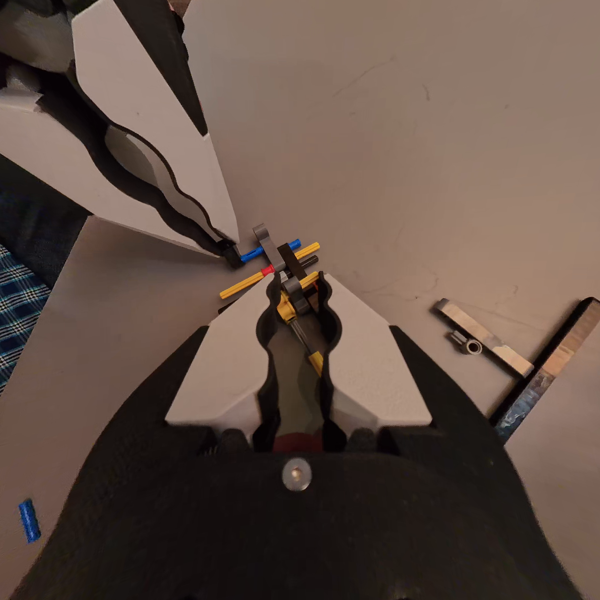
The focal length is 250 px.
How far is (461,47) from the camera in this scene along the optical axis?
0.183 meters

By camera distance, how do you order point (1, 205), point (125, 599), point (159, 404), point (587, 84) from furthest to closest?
point (1, 205) → point (587, 84) → point (159, 404) → point (125, 599)

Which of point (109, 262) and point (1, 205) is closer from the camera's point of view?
point (109, 262)

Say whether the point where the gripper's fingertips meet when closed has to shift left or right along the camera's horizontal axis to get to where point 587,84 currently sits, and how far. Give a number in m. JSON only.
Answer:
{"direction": "right", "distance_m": 0.185}

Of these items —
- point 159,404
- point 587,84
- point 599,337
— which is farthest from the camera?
point 587,84

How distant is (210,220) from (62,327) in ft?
0.507

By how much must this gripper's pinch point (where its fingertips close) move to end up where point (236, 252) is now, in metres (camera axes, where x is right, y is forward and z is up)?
(-0.042, 0.010, 0.015)

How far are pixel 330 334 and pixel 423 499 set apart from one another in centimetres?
6.7

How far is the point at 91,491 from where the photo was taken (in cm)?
5.0

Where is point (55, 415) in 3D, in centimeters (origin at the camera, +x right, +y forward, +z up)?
(-16.8, 17.3, -7.9)

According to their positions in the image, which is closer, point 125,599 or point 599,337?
point 125,599

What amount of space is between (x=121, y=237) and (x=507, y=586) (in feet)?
0.818

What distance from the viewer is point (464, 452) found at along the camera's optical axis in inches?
2.24

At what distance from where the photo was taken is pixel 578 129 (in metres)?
0.157

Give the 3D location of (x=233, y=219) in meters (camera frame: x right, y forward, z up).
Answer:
(-0.038, 0.143, 0.046)

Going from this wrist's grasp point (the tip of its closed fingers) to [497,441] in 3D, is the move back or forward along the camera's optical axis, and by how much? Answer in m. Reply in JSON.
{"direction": "back", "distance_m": 0.093}

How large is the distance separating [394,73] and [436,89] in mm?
33

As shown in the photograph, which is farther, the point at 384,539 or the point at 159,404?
the point at 159,404

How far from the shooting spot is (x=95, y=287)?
0.190 meters

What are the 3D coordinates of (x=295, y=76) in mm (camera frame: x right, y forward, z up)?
(-4, 202, 179)

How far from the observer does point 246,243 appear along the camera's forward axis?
17.8cm

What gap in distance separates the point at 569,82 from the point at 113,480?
301 mm

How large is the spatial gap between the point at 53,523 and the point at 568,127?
0.408 metres

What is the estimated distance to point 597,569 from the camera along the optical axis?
11.5 cm

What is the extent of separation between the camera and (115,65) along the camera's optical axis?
0.265 feet

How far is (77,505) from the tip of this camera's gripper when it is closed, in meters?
0.125

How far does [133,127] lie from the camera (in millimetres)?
94
